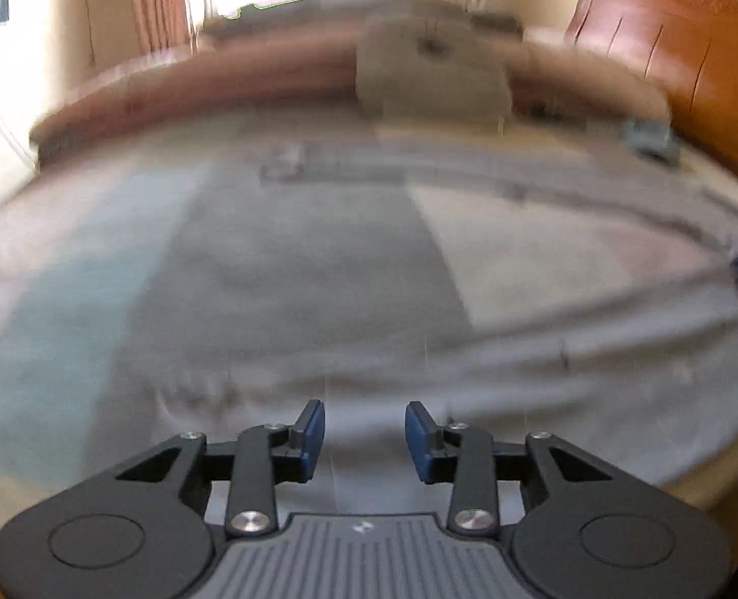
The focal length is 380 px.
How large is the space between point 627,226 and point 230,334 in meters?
0.451

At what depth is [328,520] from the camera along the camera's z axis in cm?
5.9

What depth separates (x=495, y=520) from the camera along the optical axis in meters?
0.058

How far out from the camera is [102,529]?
4.6cm

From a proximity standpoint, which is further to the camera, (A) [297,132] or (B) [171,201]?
(A) [297,132]

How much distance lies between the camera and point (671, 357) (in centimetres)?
22.0

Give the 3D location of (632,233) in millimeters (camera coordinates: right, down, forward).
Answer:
(317, -84, 374)

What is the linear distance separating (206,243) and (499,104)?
0.576 m

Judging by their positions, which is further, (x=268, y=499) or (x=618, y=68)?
(x=618, y=68)

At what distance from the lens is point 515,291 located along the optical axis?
27.5 cm

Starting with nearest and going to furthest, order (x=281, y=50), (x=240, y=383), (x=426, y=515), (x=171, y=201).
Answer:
(x=426, y=515), (x=240, y=383), (x=171, y=201), (x=281, y=50)

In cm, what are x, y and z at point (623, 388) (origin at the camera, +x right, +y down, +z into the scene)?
(16.5, 5.5, 20.1)

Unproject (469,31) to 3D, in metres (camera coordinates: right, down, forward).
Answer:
(0.220, -0.592, 0.662)

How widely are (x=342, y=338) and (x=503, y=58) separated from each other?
759mm

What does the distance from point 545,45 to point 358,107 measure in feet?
1.924

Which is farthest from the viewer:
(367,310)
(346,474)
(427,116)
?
(427,116)

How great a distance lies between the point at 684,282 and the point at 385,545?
0.420 meters

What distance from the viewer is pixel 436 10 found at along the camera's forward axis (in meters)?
0.729

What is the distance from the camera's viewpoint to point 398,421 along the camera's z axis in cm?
18.9

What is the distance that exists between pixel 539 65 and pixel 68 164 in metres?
1.175

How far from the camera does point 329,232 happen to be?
1.102 ft

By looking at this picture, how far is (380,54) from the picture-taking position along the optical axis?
2.091 ft

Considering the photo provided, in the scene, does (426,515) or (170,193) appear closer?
(426,515)
